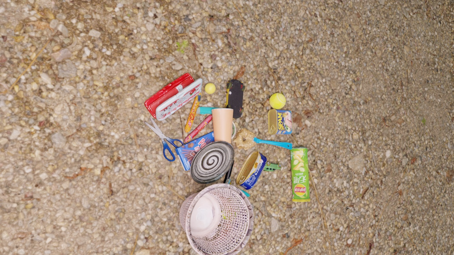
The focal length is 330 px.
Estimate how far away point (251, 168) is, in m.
1.19
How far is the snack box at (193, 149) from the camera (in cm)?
114.9
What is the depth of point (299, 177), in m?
1.28
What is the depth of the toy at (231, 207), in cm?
118.7
